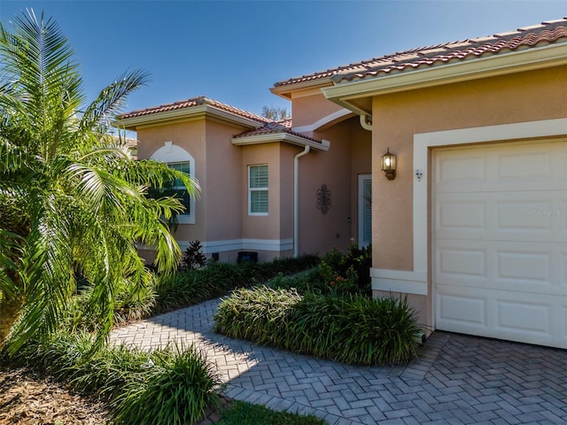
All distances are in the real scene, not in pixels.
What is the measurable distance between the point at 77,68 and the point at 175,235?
753 cm

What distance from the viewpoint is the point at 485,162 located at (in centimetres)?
568

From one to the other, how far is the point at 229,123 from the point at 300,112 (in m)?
3.16

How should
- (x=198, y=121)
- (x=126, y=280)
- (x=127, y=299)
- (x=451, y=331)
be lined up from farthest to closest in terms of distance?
(x=198, y=121) > (x=127, y=299) > (x=451, y=331) > (x=126, y=280)

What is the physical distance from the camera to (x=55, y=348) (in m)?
5.14

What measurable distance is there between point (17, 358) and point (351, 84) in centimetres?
670

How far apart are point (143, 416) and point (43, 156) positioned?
315 cm

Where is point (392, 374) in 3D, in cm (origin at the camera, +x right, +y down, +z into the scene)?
(142, 212, 473)

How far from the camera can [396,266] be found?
6.10m

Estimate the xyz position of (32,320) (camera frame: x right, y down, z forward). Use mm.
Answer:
(-2157, 932, 3111)

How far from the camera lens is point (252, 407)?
13.0 ft

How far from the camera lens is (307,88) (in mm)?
13266

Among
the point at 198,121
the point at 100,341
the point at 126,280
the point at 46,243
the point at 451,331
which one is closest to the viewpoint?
the point at 46,243

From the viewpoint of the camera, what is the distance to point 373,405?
4.03m

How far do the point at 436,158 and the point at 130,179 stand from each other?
16.3 ft

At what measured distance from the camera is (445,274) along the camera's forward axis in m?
6.01

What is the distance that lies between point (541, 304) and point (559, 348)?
0.68 metres

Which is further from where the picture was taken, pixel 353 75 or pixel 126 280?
pixel 353 75

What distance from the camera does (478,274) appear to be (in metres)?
5.74

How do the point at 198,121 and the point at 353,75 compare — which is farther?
the point at 198,121

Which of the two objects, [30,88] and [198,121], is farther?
[198,121]

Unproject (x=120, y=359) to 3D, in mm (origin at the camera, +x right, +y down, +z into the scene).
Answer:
(-2069, 1856, 4586)

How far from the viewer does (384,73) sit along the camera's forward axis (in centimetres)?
589
